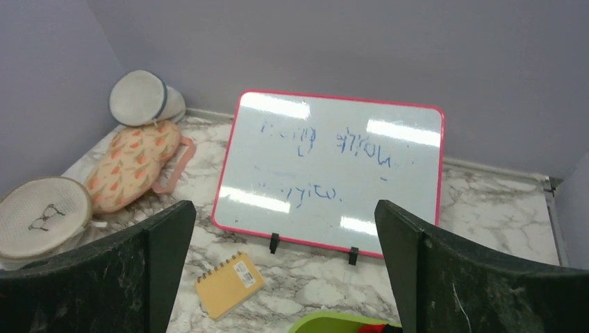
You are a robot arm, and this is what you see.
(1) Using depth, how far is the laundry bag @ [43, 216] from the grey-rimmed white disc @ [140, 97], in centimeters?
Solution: About 37.0 cm, straight-line.
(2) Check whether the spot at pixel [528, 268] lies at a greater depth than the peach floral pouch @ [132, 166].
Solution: nope
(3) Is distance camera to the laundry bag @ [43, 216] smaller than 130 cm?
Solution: yep
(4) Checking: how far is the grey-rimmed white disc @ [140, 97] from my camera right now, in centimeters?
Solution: It's 79.3 cm away.
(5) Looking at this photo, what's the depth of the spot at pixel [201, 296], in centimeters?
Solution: Looks like 52.2 cm.
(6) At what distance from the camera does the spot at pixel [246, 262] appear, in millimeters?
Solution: 558 mm from the camera.
